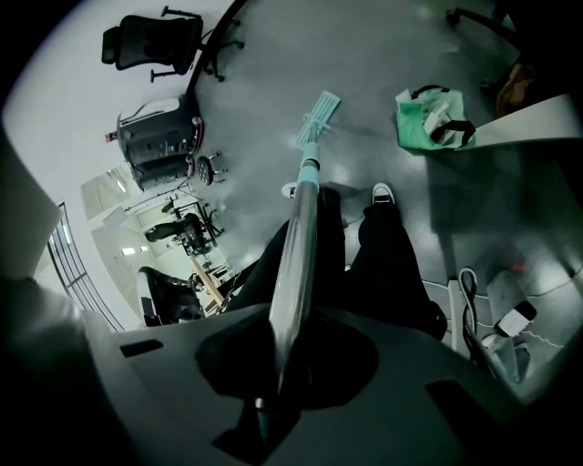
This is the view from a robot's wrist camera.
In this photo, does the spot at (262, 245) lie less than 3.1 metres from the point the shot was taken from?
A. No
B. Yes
B.
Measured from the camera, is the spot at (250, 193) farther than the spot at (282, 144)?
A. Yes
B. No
A.
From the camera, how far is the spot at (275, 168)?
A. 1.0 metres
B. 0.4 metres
A.
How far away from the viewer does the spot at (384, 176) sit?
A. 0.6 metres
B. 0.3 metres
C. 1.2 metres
A.
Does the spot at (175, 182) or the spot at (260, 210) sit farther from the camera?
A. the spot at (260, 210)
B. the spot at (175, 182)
B.
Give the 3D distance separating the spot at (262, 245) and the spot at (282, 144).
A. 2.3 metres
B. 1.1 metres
B.
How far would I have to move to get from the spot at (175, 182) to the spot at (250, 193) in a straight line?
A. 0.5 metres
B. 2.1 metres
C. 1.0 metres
B.
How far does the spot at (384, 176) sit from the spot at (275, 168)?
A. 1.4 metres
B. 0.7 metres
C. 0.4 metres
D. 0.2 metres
B.
